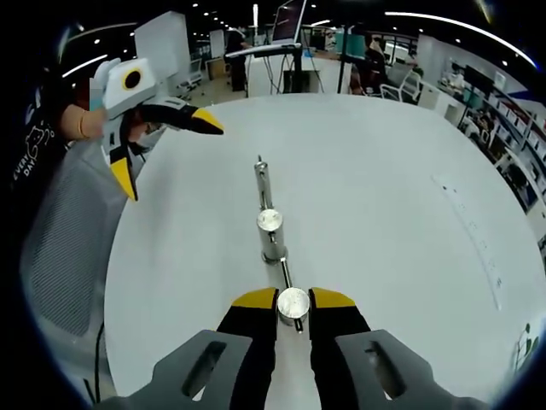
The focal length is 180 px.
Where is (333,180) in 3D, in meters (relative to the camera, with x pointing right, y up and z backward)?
(0.070, 0.040, -0.250)

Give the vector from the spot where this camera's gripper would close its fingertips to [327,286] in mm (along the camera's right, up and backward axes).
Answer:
(38, -14, -38)

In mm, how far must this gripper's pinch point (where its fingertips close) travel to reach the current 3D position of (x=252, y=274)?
58

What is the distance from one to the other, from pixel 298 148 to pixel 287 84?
7.004ft

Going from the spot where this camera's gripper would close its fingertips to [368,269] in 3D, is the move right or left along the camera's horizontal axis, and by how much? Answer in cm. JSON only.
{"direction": "right", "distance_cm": 8.5}

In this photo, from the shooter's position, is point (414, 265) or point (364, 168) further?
point (364, 168)

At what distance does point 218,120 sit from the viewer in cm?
39.7

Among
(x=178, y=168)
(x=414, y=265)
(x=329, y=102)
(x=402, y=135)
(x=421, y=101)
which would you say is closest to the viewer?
(x=414, y=265)

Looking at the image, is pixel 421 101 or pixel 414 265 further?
pixel 421 101

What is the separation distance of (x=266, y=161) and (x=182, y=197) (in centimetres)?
14.1

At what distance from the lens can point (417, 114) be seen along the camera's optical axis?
1.649 ft

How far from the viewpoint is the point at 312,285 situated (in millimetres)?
163

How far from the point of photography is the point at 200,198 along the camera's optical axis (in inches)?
9.23

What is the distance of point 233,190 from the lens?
0.24 metres

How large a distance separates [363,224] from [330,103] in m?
0.41

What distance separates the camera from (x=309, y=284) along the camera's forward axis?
0.16 metres

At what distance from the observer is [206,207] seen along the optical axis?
0.737 feet

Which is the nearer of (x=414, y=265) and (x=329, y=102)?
(x=414, y=265)

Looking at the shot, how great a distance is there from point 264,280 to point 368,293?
0.344 feet

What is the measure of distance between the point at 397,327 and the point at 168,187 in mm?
363

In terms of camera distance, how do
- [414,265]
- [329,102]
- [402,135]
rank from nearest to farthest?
[414,265] → [402,135] → [329,102]

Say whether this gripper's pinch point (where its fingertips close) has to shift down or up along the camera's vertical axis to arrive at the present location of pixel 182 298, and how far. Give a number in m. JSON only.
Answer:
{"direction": "down", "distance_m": 0.032}

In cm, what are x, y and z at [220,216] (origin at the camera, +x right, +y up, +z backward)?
(-7.9, -0.9, -21.5)

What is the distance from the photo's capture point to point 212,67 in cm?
338.0

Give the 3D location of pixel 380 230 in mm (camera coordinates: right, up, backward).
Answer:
(118, -26, -199)

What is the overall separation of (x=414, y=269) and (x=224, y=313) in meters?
0.21

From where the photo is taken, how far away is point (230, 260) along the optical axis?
0.18 m
